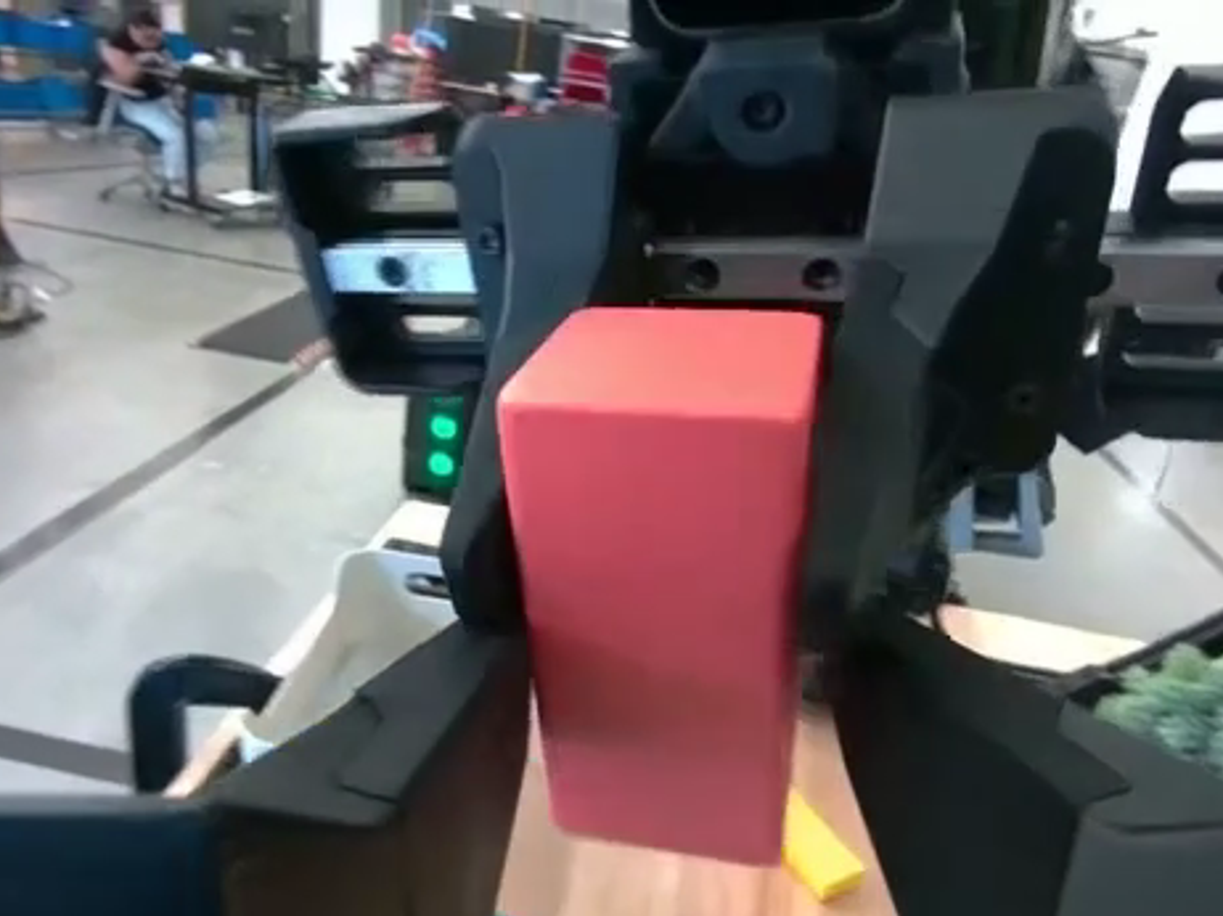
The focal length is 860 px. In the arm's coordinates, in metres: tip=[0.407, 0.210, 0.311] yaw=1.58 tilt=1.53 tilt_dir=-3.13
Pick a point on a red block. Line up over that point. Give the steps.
Red block: at (652, 567)
Going straight down, the gripper lands at: (696, 634)
Offset right in the image ~ -0.008 m
Offset up in the image ~ -0.015 m (as if seen from straight overhead; perspective puts the point's pixel above the landing spot)
Image right, in the arm's axes = (cos(yaw), sin(yaw)) = (cos(1.58), sin(1.58)) = (-0.009, 1.000)
Image up, in the arm's axes = (-sin(yaw), cos(yaw)) = (-1.000, -0.009)
Move = offset right * image right + offset up * image up = -0.008 * (-0.009, 1.000) + (-0.015) * (-1.000, -0.009) = (0.015, -0.008) m
Target = tip + move = (0.407, 0.210) + (0.015, -0.008) = (0.422, 0.202) m
Distance to move = sqrt(0.015**2 + (-0.008)**2) = 0.017 m
Lined up before moving (within 0.02 m)? 0.017 < 0.02, so yes
